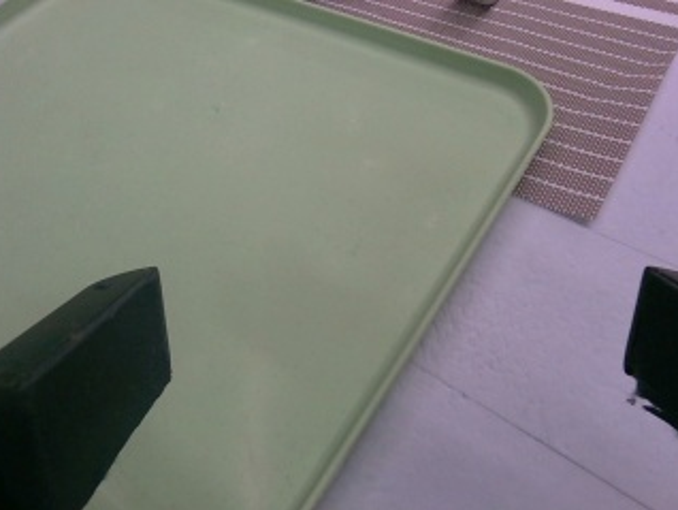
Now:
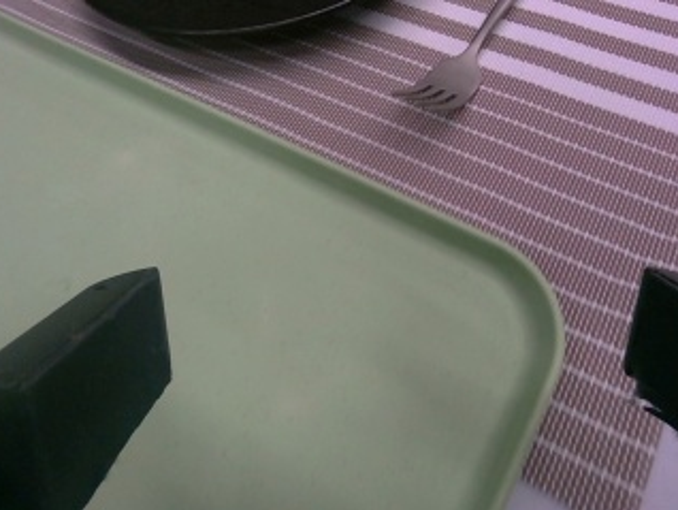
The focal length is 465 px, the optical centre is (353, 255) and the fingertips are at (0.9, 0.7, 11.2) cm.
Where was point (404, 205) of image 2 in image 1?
[444, 50]
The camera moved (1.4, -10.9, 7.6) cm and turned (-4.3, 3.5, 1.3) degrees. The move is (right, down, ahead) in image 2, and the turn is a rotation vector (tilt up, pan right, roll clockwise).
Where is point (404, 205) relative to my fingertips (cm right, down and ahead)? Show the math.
Same point in image 1: (444, 50)
Lens distortion: small
With the camera's turn undone = (444, 50) rotated by (4.3, -3.5, -1.3) degrees = (412, 7)
Disparity in y = 7 - 205 = -198 px
Pixels from centre = 7 - 255 = -248 px
Depth = (focal length * move down - pixels from centre * move ahead) / disparity = (465 * (-10.9) - (-248) * 7.6) / (-198) = (-5068.5 - (-1884.8)) / (-198) = -3183.7 / (-198) = 16.1 cm
Right of the camera = (x - centre x) * depth / focal length = (404 - 353) * 16.1 / 465 = 1.8 cm
Down from the camera = (y - centre y) * depth / focal length = (205 - 255) * 16.1 / 465 = -1.7 cm
Offset = (right, down, depth) - fingertips = (1.8, -1.7, 16.1) - (0.9, 0.7, 11.2) = (0.9, -2.4, 4.9) cm
Would the fingertips close on that exact spot? no
